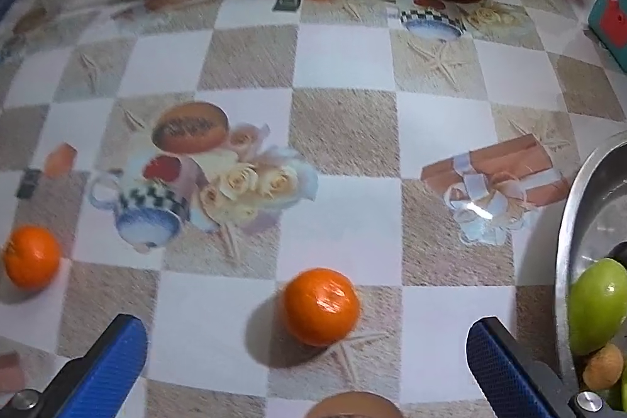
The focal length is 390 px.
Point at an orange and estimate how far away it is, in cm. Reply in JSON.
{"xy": [319, 299], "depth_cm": 16.5}
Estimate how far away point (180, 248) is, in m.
0.209
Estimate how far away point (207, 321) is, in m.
0.193
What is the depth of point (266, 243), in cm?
20.8
